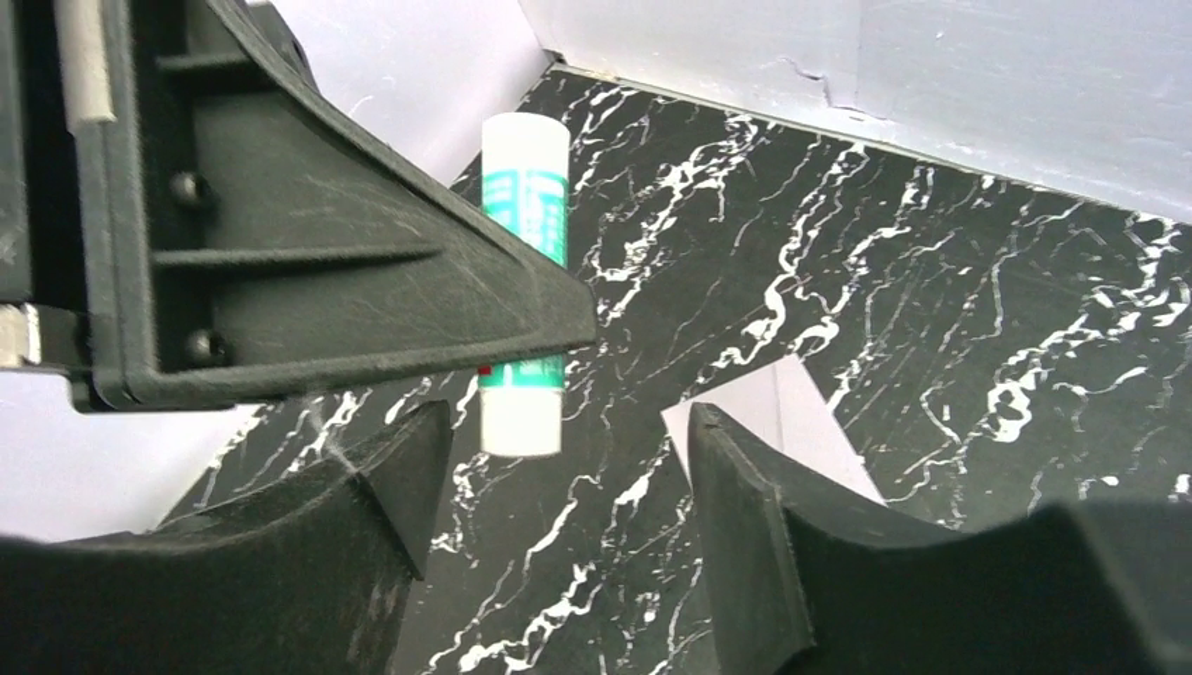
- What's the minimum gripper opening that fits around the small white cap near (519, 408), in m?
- approx. 0.017 m
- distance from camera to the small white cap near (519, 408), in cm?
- approx. 12.7 cm
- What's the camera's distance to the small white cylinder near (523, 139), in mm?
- approx. 131 mm
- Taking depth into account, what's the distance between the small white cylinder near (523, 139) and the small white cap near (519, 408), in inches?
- approx. 2.3 in
